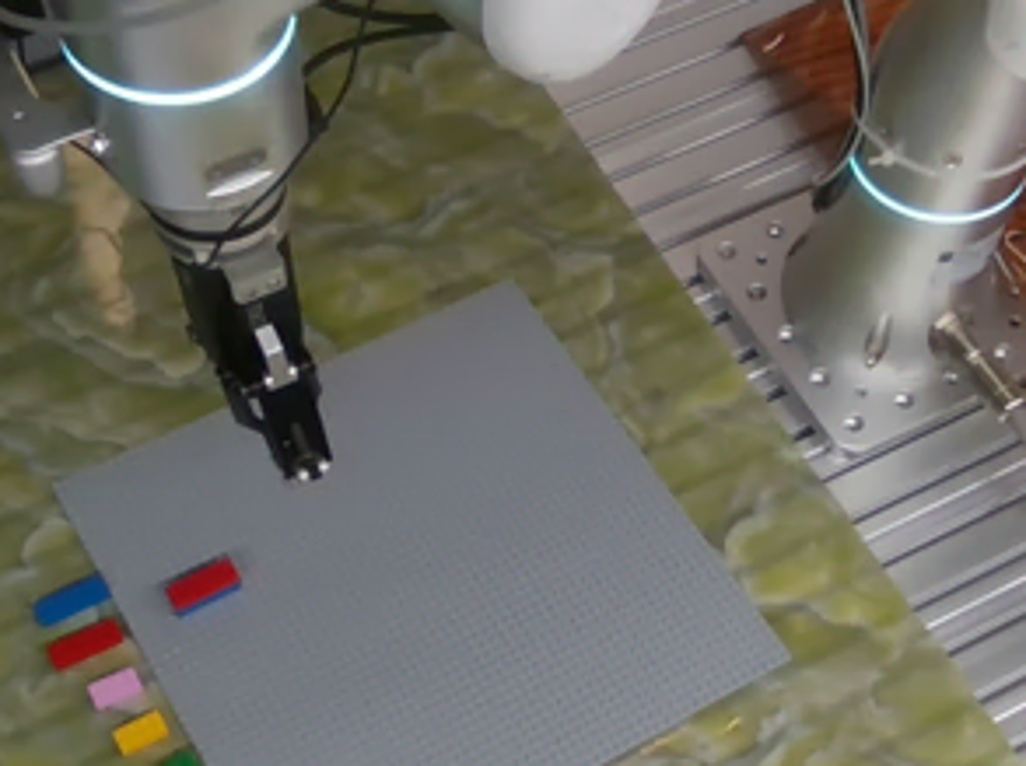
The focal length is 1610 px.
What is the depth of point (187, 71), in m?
0.667
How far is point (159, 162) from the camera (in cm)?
71.5
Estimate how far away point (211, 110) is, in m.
0.693
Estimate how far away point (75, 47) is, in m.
0.676
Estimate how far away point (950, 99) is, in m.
0.994
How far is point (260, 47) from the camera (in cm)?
68.0
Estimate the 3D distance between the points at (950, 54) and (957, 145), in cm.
6.8
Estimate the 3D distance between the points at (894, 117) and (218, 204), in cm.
49.2
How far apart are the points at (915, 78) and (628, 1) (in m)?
0.412
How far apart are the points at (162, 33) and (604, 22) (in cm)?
17.7
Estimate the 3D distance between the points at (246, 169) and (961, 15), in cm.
46.1
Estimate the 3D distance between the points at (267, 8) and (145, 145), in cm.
8.5
